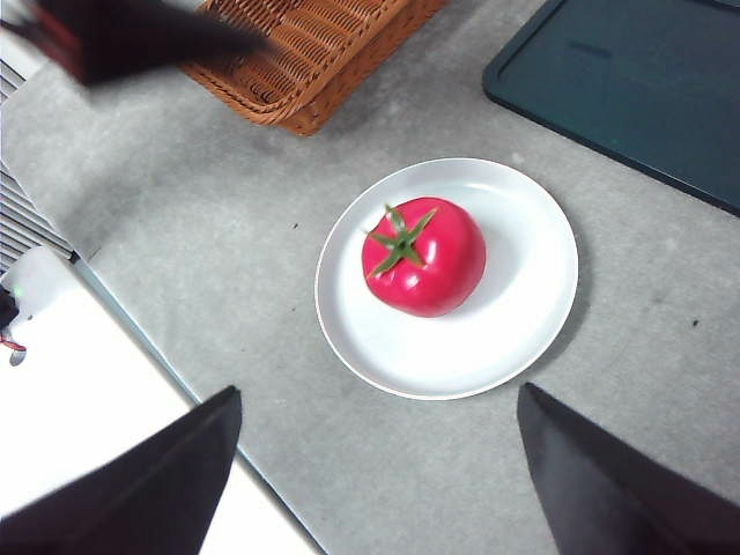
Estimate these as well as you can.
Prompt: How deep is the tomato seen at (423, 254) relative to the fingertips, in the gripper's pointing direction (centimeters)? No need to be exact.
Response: 20 cm.

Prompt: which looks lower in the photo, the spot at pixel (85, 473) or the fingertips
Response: The spot at pixel (85, 473).

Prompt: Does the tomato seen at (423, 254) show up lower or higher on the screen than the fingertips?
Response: Higher.

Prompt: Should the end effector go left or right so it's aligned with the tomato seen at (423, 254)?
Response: Right.

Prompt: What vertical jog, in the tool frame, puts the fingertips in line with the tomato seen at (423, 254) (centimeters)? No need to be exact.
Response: 3 cm down.

